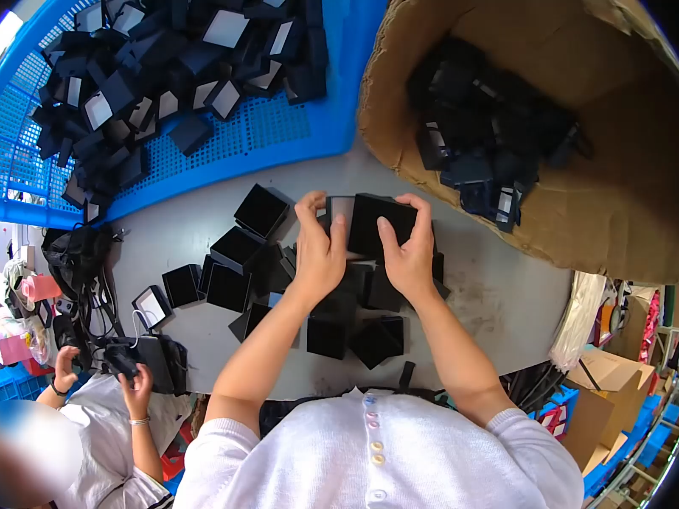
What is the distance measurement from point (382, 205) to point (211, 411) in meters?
0.36

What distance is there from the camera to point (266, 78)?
0.51 metres

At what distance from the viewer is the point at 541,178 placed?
2.046 ft

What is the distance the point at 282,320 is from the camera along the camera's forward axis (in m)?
0.31

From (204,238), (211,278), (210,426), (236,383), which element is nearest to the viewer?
(210,426)

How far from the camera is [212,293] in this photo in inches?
20.49

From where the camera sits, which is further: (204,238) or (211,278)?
(204,238)

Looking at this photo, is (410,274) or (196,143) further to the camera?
(196,143)

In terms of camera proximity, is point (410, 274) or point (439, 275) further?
point (439, 275)

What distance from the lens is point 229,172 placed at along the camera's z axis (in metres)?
0.55

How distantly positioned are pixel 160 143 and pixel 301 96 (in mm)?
405

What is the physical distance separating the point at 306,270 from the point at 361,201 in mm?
114

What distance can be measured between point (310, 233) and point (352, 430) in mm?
232

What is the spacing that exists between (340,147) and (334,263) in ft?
1.14

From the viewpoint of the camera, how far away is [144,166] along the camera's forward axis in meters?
0.52

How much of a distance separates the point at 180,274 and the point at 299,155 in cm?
38.6

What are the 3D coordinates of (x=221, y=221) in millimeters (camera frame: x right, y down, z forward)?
(-269, -76, 559)

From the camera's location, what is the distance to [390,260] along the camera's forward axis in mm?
316

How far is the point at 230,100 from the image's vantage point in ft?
1.72

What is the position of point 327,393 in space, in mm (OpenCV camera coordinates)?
(-28, 338, 578)

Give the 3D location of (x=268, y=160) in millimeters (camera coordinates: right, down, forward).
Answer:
(-160, -213, 554)

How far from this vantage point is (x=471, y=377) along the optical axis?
1.041 feet

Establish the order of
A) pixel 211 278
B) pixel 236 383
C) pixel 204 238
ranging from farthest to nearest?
pixel 204 238 > pixel 211 278 > pixel 236 383
